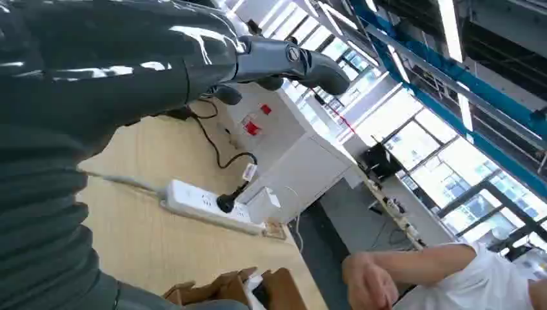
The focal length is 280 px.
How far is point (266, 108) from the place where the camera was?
2.932 ft

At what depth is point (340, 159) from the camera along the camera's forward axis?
2.115 ft
